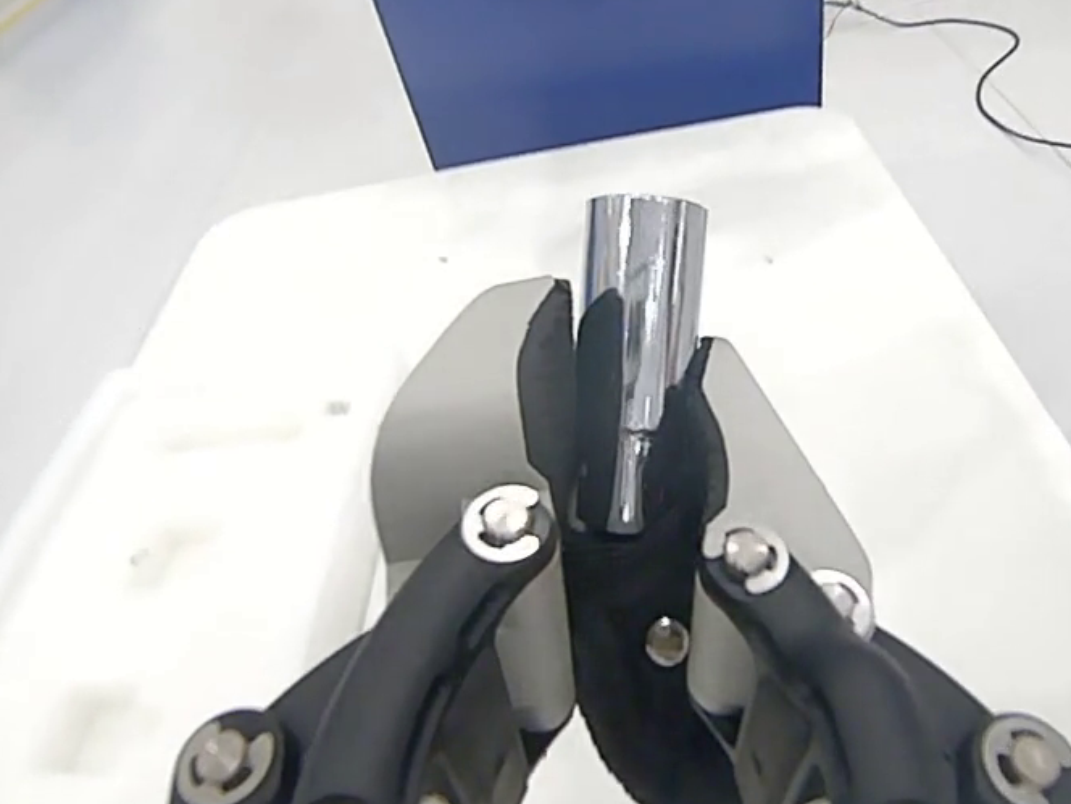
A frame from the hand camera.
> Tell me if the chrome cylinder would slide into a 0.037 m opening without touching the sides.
Yes.
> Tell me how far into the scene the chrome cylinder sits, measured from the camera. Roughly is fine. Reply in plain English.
The depth is 0.12 m.
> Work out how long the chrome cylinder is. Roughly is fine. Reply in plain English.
It comes to about 0.05 m.
